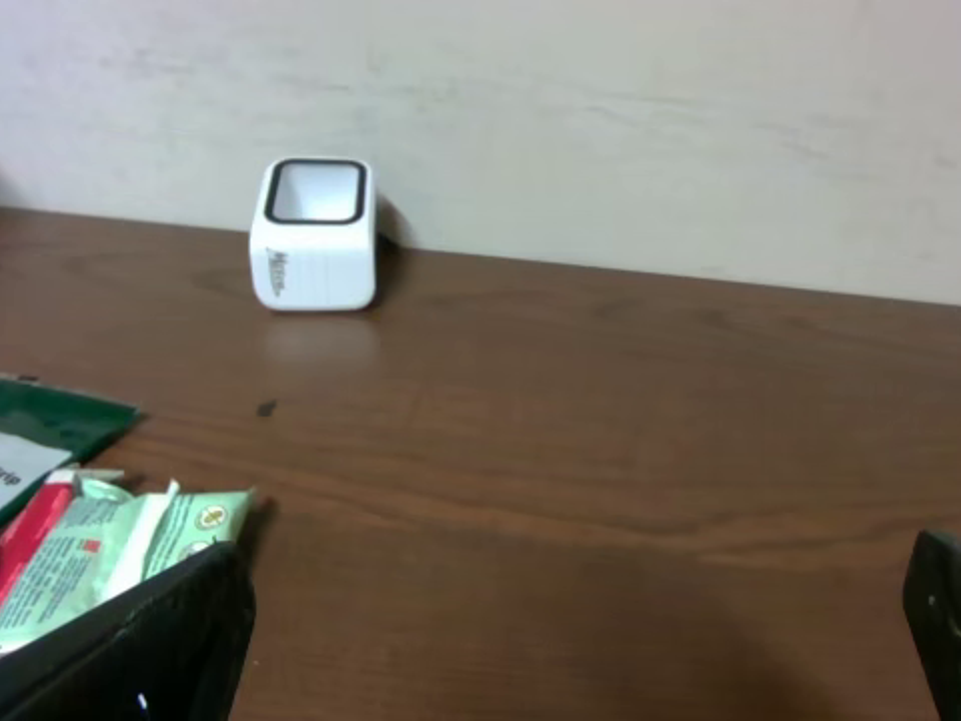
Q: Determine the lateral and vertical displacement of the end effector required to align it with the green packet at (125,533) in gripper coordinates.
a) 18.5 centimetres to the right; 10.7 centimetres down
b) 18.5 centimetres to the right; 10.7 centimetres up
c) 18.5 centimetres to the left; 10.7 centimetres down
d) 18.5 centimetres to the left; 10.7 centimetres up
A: c
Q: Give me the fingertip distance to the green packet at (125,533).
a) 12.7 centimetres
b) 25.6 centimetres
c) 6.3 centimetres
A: b
